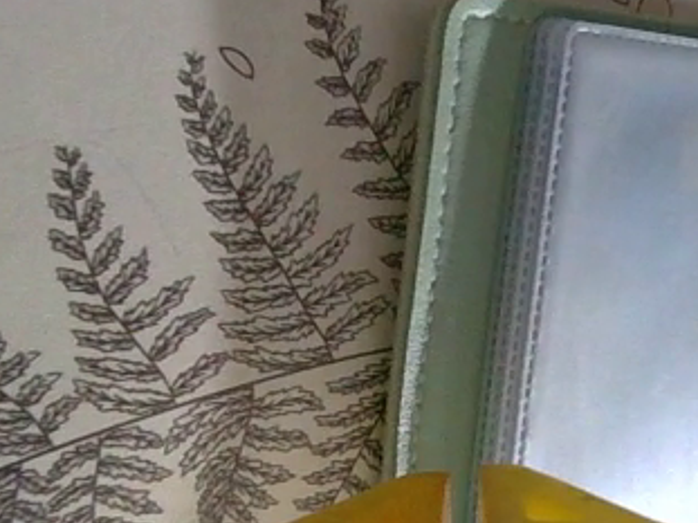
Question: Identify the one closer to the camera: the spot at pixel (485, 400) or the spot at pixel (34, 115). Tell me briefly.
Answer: Closer: the spot at pixel (34, 115)

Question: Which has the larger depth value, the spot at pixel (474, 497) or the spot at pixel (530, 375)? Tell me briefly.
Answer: The spot at pixel (530, 375) is the more distant one.

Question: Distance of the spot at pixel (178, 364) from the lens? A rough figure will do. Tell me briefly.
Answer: It's 11 centimeters away.

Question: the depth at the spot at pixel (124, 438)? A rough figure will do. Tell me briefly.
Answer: 11 centimeters or so.

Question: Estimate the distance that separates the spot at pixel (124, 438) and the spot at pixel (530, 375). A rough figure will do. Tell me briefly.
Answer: About 5 centimeters.

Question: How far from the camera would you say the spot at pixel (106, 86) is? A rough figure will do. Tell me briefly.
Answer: 10 centimeters.

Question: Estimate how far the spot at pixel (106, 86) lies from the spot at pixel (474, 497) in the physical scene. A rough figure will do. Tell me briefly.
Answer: approx 6 centimeters

